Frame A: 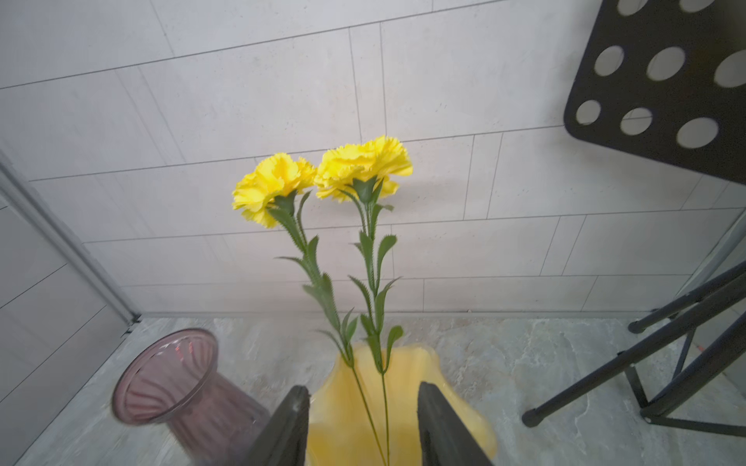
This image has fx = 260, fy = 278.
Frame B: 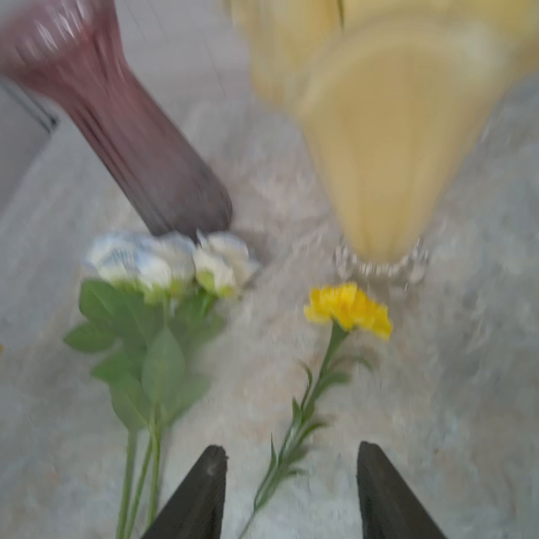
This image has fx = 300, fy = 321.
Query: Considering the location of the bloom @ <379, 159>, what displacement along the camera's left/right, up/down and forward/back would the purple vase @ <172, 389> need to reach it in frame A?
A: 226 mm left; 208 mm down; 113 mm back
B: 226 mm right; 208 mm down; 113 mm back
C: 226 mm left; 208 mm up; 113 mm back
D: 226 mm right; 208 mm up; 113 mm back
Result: D
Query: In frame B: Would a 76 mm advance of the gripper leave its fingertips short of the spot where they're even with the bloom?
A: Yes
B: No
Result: A
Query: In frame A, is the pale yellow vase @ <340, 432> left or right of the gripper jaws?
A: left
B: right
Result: A
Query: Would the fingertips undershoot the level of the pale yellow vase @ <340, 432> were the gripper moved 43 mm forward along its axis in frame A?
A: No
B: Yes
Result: B
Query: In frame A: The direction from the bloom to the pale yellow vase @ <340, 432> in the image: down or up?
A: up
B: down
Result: B
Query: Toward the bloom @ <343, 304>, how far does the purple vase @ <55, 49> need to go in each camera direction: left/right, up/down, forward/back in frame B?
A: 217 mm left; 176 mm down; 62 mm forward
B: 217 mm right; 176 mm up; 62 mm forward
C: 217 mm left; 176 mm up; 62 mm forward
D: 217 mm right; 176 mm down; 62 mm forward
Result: D
